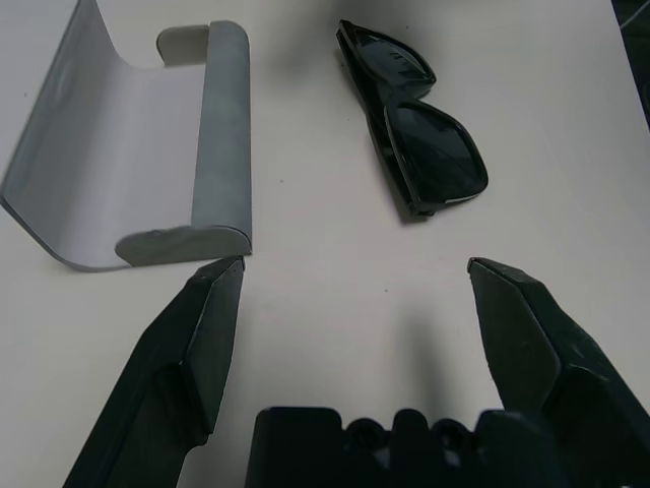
At what distance from the camera does point (370,86) appear? Give it in meters. Answer in JSON.
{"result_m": 0.216}
How much distance separates the camera from point (495,163)? Give it in meters. Answer in JSON.
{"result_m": 0.200}
closer to camera: point (282,340) or point (126,57)? Answer in JSON.
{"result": "point (282,340)"}
What is the distance between the camera and point (21,303)? Give it in meters. Answer in JSON.
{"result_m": 0.172}
Distance between point (282,340) and point (495,163) please
Give it in meters. Answer in JSON.
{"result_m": 0.136}
